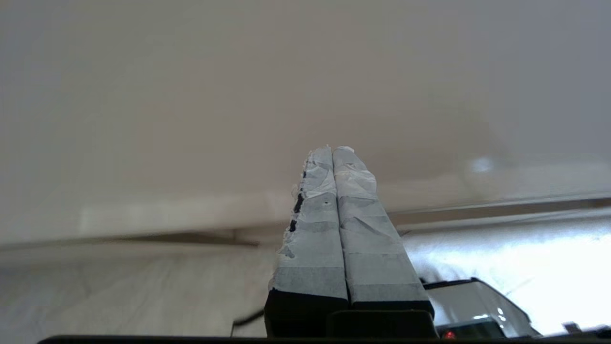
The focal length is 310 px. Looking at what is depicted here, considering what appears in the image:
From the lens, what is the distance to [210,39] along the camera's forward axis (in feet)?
0.744

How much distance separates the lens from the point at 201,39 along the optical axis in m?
0.227

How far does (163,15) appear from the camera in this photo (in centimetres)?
22.3
